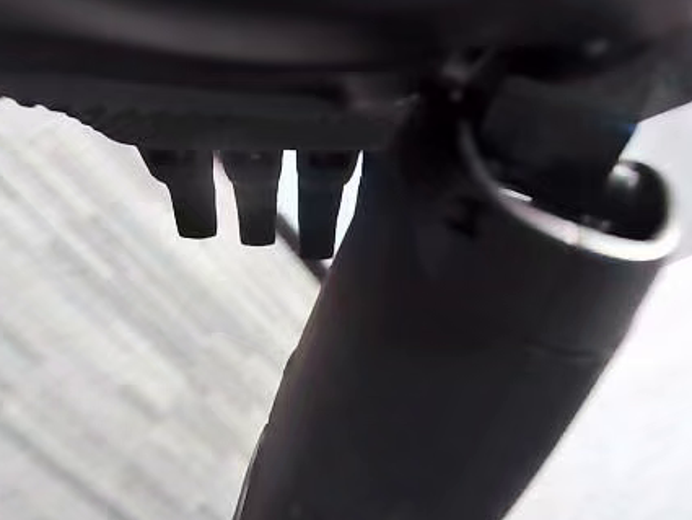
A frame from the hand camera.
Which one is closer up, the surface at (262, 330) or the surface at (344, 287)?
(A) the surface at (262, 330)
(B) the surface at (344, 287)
B
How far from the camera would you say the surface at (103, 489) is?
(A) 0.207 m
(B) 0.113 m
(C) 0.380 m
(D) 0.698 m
D
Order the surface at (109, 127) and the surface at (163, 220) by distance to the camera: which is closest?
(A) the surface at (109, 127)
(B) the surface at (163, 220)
A
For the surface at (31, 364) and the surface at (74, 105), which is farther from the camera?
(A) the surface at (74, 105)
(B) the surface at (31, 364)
B
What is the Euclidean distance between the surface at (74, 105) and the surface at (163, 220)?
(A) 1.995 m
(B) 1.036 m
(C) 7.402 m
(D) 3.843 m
B
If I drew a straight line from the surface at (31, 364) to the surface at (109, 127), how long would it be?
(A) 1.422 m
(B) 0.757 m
B
